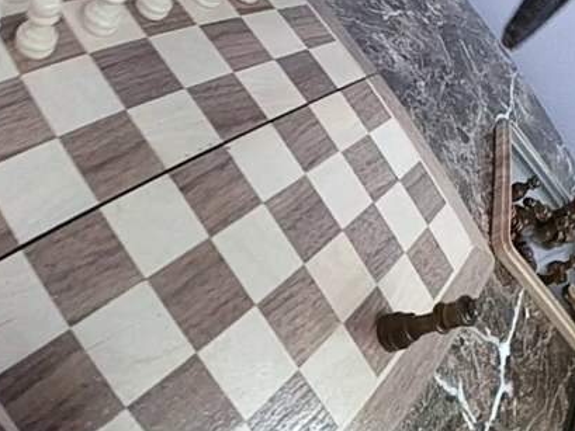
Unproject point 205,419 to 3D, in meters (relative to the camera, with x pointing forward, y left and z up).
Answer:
(0.146, 0.025, -0.067)

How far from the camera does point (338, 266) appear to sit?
207 mm

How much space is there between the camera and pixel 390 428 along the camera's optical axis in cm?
19.2

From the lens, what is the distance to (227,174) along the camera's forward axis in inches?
7.43

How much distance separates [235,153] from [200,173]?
21mm

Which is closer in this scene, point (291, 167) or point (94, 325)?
point (94, 325)

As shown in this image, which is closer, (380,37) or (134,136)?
(134,136)

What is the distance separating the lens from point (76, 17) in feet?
0.573

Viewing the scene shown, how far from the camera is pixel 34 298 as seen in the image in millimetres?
128

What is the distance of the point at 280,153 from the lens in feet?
0.692

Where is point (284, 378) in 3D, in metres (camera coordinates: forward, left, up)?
(0.170, 0.000, -0.059)

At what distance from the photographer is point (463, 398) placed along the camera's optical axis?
26.7 centimetres

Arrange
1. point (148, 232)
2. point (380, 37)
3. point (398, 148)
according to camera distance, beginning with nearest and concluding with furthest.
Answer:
1. point (148, 232)
2. point (398, 148)
3. point (380, 37)

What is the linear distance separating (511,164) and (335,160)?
23.9cm

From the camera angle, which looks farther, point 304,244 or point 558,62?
point 558,62

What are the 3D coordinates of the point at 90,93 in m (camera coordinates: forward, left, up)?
(0.165, 0.072, 0.046)

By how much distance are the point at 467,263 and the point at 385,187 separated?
74 mm

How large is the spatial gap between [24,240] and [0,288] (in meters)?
0.017

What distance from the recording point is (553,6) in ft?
0.441

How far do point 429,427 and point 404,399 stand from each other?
57 millimetres

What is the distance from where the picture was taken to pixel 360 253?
0.716ft

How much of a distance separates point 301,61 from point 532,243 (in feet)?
0.930

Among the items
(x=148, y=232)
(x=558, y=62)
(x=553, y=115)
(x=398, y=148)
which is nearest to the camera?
(x=148, y=232)
